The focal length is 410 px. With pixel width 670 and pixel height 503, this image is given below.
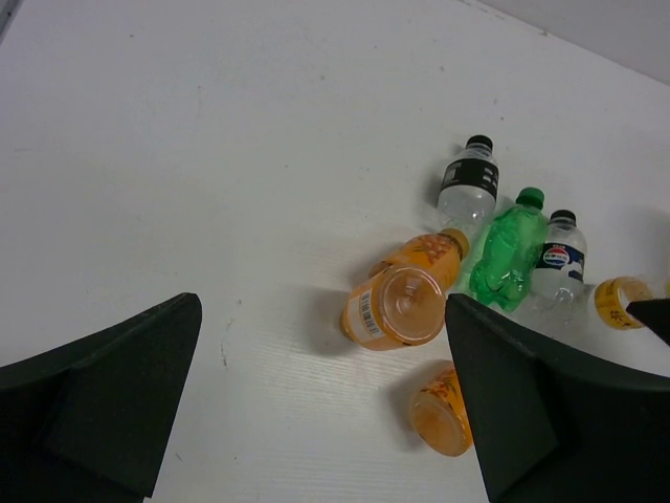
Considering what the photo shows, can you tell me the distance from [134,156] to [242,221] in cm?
11.6

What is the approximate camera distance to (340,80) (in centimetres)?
48.3

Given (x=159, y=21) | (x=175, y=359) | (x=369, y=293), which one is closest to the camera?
(x=175, y=359)

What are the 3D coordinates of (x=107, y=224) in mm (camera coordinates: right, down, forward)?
(-202, -28, 356)

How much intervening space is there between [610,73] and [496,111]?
279mm

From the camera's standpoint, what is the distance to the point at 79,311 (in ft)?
1.08

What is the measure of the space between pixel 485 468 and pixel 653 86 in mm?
848

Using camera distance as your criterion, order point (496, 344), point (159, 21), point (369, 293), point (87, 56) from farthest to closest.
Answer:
1. point (159, 21)
2. point (87, 56)
3. point (369, 293)
4. point (496, 344)

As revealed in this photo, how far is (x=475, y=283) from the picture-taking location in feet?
1.42

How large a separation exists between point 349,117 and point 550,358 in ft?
1.41

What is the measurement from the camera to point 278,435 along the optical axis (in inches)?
13.92

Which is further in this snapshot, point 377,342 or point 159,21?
point 159,21

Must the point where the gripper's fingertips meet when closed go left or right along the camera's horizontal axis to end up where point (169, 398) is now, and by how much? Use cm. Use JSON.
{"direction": "left", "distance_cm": 4.5}

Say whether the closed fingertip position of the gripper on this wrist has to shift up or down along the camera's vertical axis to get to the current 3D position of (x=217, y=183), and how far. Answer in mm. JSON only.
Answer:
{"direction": "up", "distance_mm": 88}

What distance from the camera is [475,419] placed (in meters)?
0.12

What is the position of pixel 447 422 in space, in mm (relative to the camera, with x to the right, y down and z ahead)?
(91, 137, 338)

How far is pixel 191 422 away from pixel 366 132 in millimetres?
349

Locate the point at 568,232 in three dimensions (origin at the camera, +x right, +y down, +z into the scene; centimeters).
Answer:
(27.0, -2.9, 47.5)

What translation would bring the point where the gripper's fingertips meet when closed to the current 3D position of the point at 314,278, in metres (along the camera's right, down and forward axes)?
(-0.017, 0.004, 0.254)

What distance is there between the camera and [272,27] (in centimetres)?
47.3

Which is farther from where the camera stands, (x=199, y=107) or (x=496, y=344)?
(x=199, y=107)

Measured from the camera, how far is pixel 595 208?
1.851 feet

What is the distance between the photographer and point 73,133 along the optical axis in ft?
1.21

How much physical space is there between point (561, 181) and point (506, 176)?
96 mm

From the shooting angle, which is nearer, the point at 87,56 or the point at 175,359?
the point at 175,359

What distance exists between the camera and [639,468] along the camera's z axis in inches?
2.28

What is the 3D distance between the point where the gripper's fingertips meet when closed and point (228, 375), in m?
0.24
